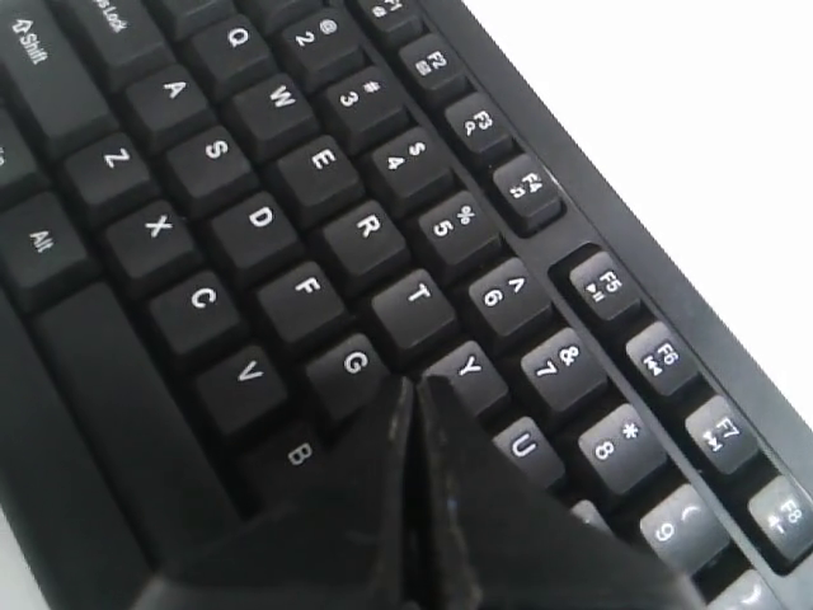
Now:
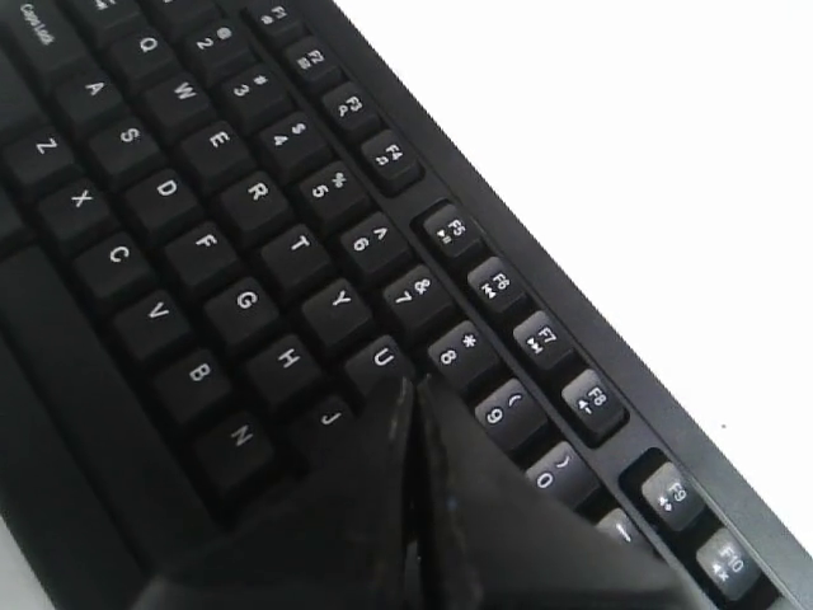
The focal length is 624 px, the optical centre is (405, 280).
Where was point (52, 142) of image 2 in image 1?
[123, 154]
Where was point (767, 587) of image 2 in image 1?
out of view
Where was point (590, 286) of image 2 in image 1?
[749, 351]
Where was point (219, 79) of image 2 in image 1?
[322, 83]
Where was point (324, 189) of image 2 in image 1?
[448, 227]
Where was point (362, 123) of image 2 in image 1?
[492, 145]
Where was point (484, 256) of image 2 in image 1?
[642, 318]
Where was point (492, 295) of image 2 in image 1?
[655, 370]
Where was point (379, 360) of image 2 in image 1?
[517, 448]
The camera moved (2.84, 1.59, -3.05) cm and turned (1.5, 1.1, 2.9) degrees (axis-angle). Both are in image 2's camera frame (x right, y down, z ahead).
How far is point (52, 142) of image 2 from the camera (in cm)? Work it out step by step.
Same point in image 1: (123, 154)
Lens distortion: small
Without the rotation = (123, 154) rotated by (-1.5, -1.1, -2.9) degrees = (104, 185)
Shift in x = 104 - 52 = 52 px
Pixels from centre = 104 - 405 = -301 px
Depth = (focal length * move right - pixels from centre * move ahead) / shift = (624 * 2.84 - (-301) * (-3.05)) / 52 = (1772.16 - 918.05) / 52 = 854.11 / 52 = 16.4 cm
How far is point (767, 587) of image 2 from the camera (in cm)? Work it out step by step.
Same point in image 1: out of view, so can't triangulate
Depth ≈ 14.7 cm
